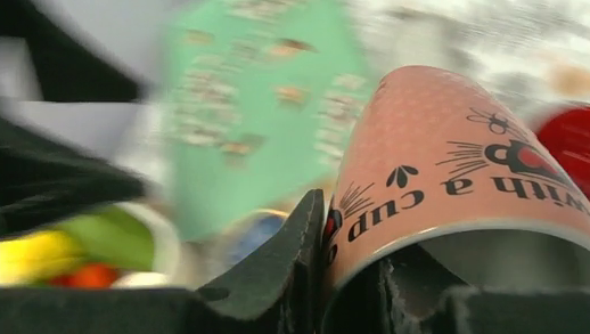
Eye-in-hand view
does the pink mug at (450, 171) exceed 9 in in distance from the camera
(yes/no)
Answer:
no
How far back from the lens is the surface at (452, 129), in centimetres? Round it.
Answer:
The surface at (452, 129) sits about 11 cm away.
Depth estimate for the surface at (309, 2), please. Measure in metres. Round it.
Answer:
It's roughly 0.71 m from the lens.
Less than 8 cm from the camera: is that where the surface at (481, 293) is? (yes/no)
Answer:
yes
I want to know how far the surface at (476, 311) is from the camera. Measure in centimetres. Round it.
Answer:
The surface at (476, 311) sits about 3 cm away.
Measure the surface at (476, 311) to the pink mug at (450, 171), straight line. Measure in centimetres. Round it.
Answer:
That's roughly 7 cm.
